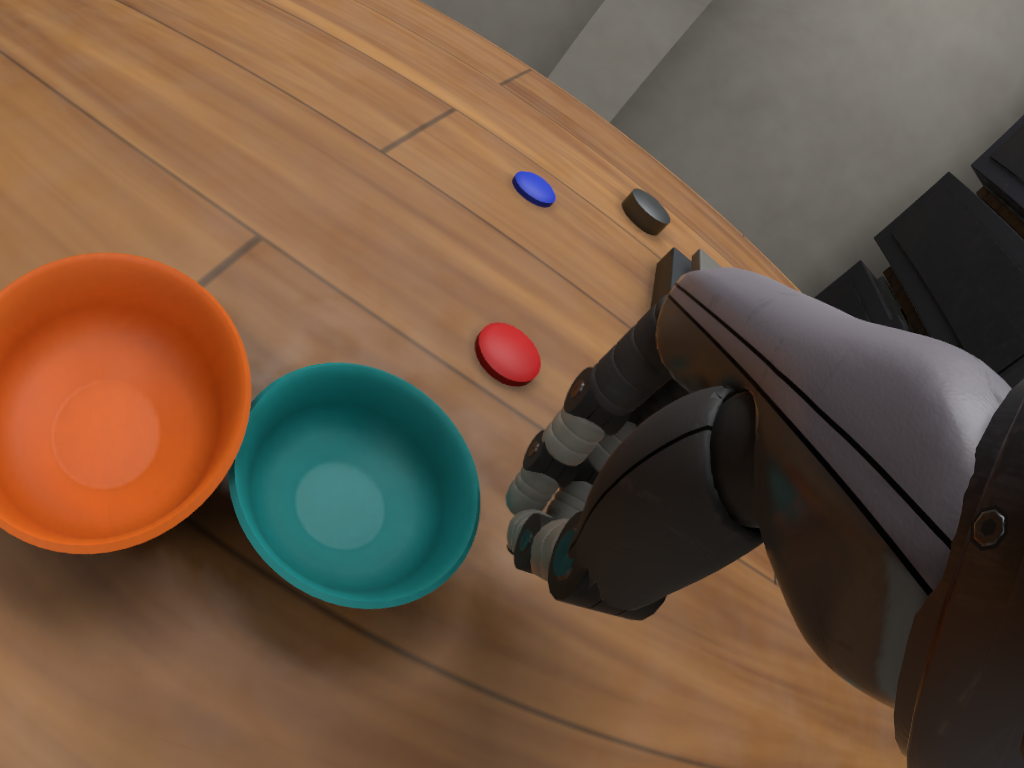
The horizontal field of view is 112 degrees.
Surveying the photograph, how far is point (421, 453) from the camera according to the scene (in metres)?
0.196

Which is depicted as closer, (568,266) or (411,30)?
(568,266)

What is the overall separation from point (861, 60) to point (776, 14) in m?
0.451

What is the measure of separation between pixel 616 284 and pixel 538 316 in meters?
0.102

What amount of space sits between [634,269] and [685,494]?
367mm

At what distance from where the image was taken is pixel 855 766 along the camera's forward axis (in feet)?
0.806

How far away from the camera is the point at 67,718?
0.094 metres

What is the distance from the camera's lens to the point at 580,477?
0.560 ft

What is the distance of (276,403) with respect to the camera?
0.162 meters

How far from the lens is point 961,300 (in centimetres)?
130.0

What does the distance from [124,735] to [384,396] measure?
0.152 metres

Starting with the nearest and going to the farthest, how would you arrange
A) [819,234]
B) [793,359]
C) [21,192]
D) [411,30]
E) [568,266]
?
[793,359]
[21,192]
[568,266]
[411,30]
[819,234]

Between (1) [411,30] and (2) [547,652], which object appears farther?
(1) [411,30]

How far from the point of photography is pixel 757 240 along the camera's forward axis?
247.6 cm

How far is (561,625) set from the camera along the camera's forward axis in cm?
20.8

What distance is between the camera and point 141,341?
16.0 cm

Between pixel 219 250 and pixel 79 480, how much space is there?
128 millimetres

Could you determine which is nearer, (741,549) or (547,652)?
(741,549)

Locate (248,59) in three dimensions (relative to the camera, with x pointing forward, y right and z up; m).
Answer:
(0.308, -0.200, 0.246)

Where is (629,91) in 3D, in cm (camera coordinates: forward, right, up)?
(184.1, 47.2, 117.6)

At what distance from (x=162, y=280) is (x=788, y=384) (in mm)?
185

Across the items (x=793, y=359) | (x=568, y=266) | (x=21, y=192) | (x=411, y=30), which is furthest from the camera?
(x=411, y=30)

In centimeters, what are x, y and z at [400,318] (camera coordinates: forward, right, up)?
(25.4, -5.5, 3.2)
